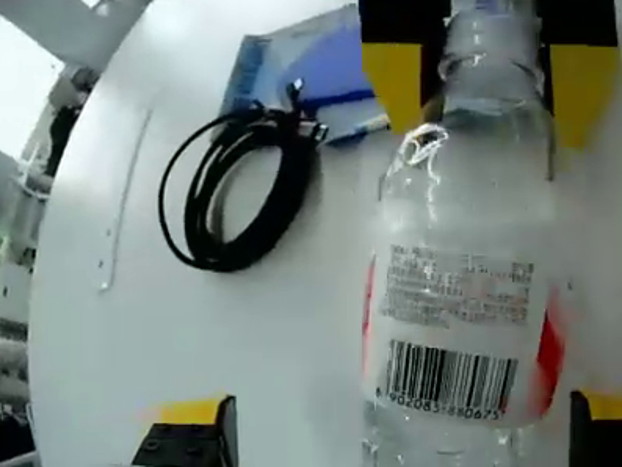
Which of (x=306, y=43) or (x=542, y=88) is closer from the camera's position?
(x=542, y=88)

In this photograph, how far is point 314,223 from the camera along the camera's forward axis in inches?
7.16

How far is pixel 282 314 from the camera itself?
174 mm

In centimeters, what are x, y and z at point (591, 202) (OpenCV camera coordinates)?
(12.3, -1.7, 10.9)

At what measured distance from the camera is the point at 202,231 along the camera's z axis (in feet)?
0.69

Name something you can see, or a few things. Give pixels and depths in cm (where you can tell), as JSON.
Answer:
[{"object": "thin white strip", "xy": [119, 209], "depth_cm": 33.7}, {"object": "coiled black cable", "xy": [237, 187]}, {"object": "blue booklet", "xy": [292, 60], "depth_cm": 22.8}, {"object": "clear plastic bottle", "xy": [464, 342]}]

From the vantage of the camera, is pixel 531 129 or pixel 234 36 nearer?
pixel 531 129

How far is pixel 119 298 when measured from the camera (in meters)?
0.28

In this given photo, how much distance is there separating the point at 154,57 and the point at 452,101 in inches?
24.79

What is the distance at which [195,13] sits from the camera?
1.668 ft

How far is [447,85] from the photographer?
8.7cm

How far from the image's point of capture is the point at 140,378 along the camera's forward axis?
23.1 centimetres

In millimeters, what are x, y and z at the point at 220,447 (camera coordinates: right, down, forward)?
(-29, 57, 77)

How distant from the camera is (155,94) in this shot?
1.335ft

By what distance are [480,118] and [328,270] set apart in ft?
0.36

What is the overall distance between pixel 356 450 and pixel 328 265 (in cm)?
9.3

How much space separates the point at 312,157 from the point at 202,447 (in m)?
0.15

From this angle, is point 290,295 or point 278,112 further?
point 278,112
